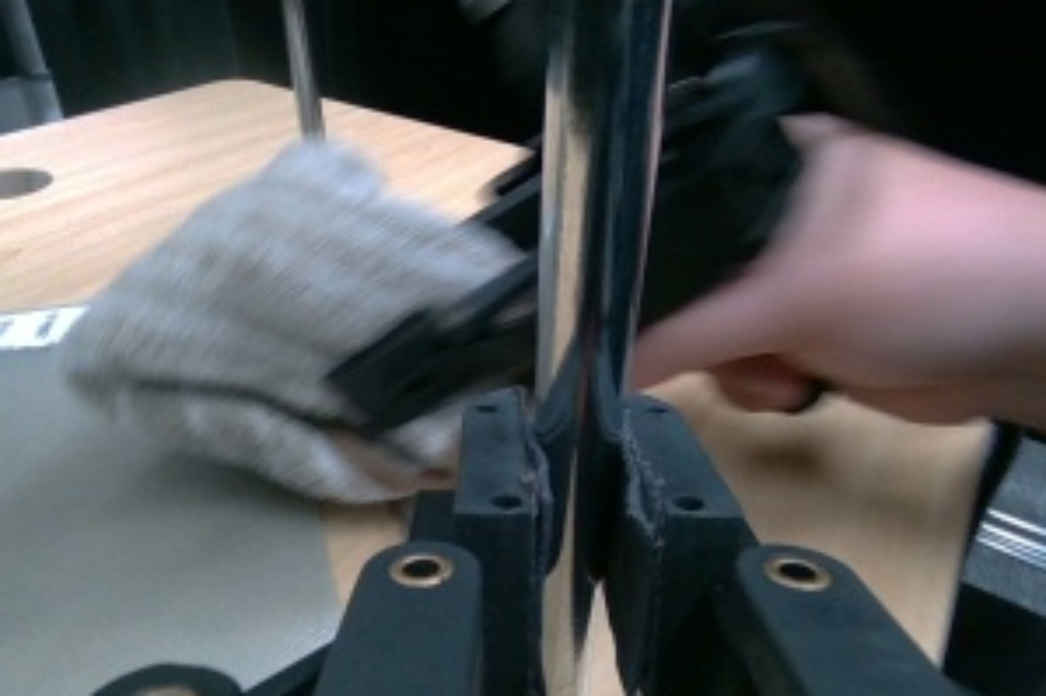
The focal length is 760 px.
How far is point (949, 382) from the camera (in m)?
0.205
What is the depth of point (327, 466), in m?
0.223
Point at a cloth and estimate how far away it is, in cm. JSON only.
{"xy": [306, 260], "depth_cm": 20.2}
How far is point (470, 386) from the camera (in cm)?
20.6
